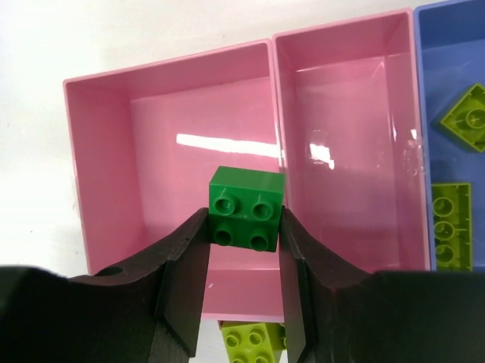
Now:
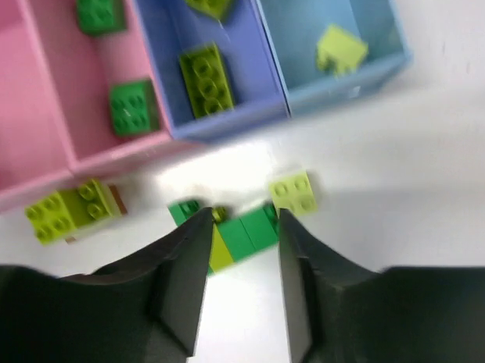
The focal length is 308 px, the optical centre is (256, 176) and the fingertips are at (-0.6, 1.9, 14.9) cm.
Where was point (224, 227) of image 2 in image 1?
out of view
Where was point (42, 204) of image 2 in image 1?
[245, 333]
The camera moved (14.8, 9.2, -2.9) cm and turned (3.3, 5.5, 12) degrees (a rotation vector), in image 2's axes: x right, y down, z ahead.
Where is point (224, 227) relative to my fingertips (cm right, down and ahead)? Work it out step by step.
In image 1: out of view, so can't triangulate
Estimated depth ≈ 23.2 cm
Right of the camera = (x - centre x) × depth / focal length = (224 - 256) × 23.2 / 308 = -2.4 cm
Down from the camera = (y - centre y) × depth / focal length = (227 - 176) × 23.2 / 308 = 3.8 cm
Offset = (right, down, depth) - fingertips = (-2.4, 3.8, 23.2) - (-0.6, 1.9, 14.9) = (-1.8, 1.9, 8.3) cm
If I closed now, would that point be between the fingertips? no
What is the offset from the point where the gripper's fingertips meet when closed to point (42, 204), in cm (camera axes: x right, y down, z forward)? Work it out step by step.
In image 1: (245, 333)
Lens distortion: small
Corrected for the turn = (245, 333) rotated by (-3.3, -5.5, -12) degrees = (251, 358)
Parallax in x = 251 - 42 = 209 px
Pixels from centre = 251 - 256 = -5 px
Depth = (focal length × move right - pixels from centre × move ahead) / parallax = (308 × 14.8 - (-5) × (-2.9)) / 209 = (4558.4 - 14.5) / 209 = 4543.9 / 209 = 21.7 cm
Right of the camera ≈ -15.3 cm
Down from the camera ≈ 2.0 cm
Offset = (right, down, depth) - fingertips = (-15.3, 2.0, 21.7) - (-0.6, 1.9, 14.9) = (-14.7, 0.1, 6.8) cm
If I closed now, would that point be between the fingertips? no
